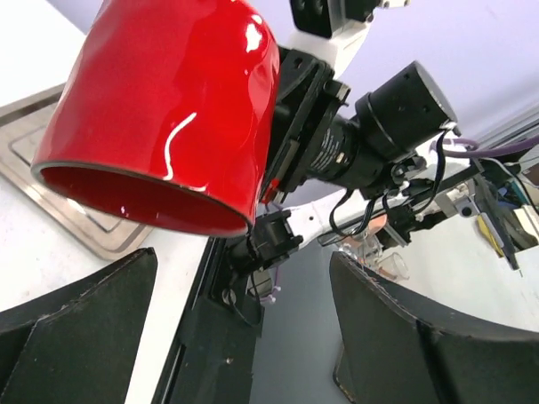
<question>The red mug seen at (x=156, y=139) sits on which side of the fingers, left or right?</question>
<answer>I'm going with left.</answer>
